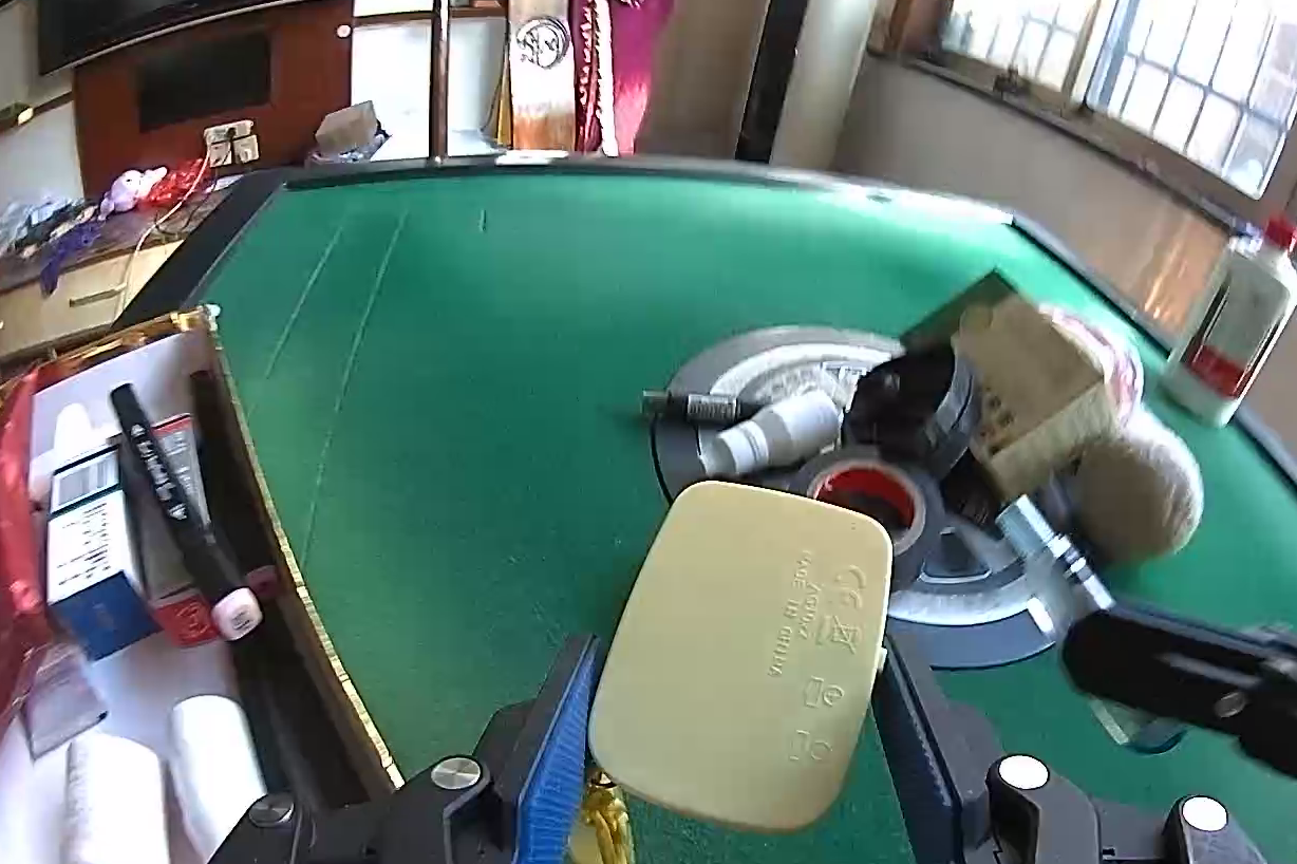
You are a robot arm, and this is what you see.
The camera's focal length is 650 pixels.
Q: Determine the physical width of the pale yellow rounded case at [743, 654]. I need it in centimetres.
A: From the image, the width of the pale yellow rounded case at [743, 654] is estimated at 4.5 centimetres.
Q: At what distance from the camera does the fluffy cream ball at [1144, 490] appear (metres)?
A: The fluffy cream ball at [1144, 490] appears at a camera distance of 0.250 metres.
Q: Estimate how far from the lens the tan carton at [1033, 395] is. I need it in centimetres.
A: The estimated depth of the tan carton at [1033, 395] from the camera is 26.2 centimetres.
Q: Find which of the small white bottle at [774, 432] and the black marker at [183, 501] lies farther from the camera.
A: Ranking the small white bottle at [774, 432] and the black marker at [183, 501] by depth, the farther comes out as the small white bottle.
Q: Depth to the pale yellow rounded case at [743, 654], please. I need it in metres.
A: The depth of the pale yellow rounded case at [743, 654] is 0.106 metres.
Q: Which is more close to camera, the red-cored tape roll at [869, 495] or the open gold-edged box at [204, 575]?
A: Between the red-cored tape roll at [869, 495] and the open gold-edged box at [204, 575], the one that comes first in depth is the open gold-edged box.
